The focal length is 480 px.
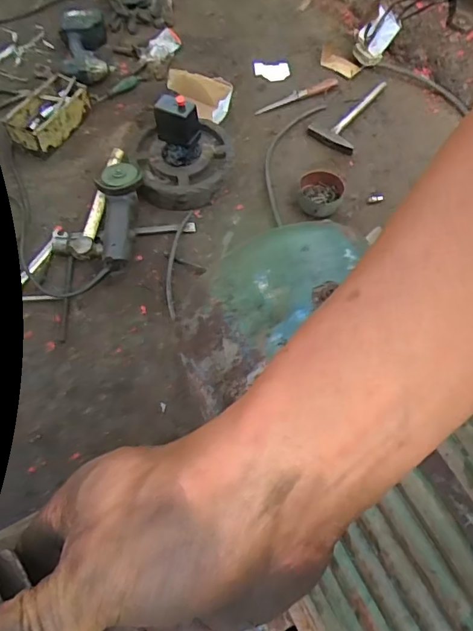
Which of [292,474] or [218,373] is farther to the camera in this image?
[218,373]

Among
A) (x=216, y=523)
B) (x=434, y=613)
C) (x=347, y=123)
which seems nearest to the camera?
(x=216, y=523)

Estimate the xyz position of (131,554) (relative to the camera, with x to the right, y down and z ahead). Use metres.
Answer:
(-0.031, 0.071, 0.144)

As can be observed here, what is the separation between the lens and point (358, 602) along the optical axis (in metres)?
0.242

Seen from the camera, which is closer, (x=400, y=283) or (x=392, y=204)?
(x=400, y=283)

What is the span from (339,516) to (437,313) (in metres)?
0.076

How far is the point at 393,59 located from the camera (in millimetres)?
1413

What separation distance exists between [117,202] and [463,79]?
99.4cm

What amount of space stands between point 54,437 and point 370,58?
4.359 feet

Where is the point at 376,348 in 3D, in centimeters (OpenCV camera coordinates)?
(4.7, 1.1, 16.3)

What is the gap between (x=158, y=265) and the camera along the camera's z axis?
1091 millimetres

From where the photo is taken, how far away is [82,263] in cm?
106.5

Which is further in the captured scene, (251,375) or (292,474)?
(251,375)

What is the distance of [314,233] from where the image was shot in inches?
12.50

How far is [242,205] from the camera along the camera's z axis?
1.179 metres

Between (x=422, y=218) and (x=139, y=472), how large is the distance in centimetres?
13.9

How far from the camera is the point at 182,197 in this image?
1.144 meters

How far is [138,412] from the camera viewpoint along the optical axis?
916mm

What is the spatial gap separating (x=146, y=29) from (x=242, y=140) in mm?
687

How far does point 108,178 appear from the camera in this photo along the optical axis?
1.127 meters

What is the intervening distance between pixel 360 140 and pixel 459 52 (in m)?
0.407

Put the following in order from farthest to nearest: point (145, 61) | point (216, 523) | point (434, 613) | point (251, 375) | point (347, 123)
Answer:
1. point (145, 61)
2. point (347, 123)
3. point (251, 375)
4. point (434, 613)
5. point (216, 523)

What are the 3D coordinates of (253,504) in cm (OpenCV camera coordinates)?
(0.5, 5.8, 14.8)
